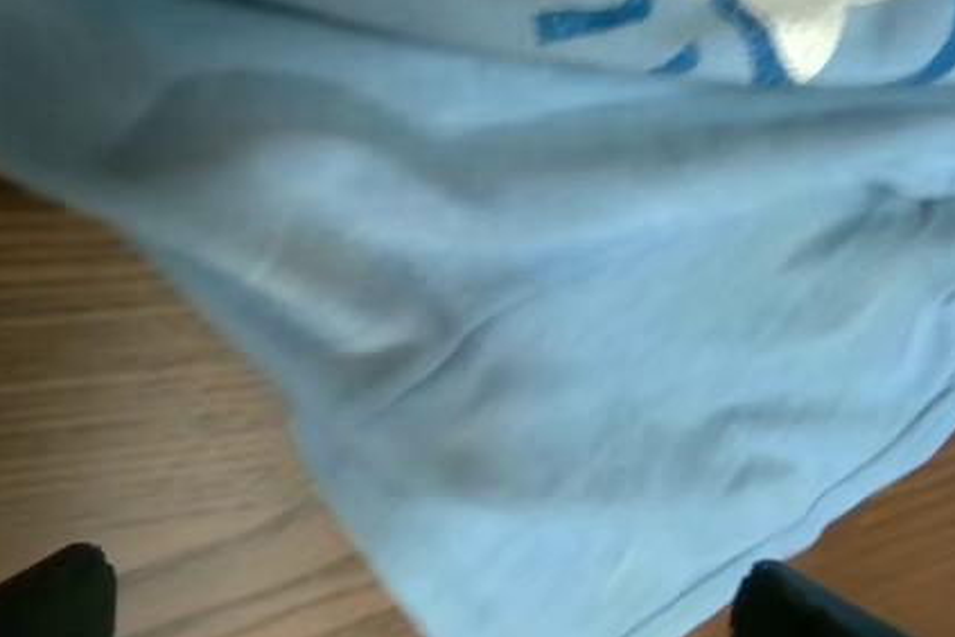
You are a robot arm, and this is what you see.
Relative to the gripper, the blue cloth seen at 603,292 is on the right.
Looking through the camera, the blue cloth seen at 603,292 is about 18 centimetres away.
